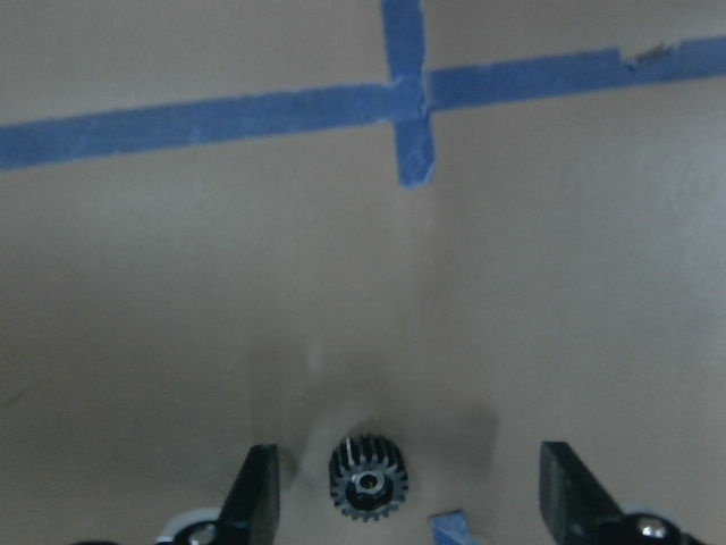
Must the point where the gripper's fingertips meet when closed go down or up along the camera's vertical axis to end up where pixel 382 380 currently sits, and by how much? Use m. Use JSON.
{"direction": "up", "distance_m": 0.027}

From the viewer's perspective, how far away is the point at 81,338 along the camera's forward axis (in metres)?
0.135

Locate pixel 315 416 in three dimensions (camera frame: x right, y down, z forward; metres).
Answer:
(-0.014, 0.040, 0.149)

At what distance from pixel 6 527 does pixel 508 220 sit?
16.4 centimetres

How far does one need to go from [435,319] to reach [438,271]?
0.014 metres

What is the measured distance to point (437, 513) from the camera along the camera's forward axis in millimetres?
164

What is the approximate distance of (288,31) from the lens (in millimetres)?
122

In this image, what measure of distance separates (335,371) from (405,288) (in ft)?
0.100

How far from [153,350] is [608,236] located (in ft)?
0.416

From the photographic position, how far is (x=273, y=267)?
136 mm

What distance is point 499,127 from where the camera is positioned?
134mm

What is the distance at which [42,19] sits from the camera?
0.115 meters

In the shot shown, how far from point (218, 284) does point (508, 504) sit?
113 millimetres

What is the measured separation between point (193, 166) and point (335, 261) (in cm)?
4.2

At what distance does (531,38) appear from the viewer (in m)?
0.129

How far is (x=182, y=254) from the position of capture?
0.133 metres

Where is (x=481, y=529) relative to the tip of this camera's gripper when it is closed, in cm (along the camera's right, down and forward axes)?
(2.4, 2.4, 0.7)

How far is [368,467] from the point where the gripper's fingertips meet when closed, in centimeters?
1.9

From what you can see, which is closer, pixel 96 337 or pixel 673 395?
pixel 96 337

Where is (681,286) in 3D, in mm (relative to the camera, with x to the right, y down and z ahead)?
(91, 4, 152)

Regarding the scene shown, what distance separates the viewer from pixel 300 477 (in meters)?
0.154

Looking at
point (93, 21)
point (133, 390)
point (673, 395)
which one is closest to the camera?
point (93, 21)

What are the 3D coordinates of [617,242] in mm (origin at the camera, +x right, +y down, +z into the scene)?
(70, -9, 146)

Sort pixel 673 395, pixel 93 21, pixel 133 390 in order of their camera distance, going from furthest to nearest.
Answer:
pixel 673 395, pixel 133 390, pixel 93 21

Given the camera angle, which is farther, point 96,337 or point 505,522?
point 505,522

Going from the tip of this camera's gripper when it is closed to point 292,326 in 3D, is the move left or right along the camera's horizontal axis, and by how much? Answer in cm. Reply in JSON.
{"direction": "left", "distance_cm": 3.2}

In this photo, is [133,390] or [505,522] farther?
[505,522]
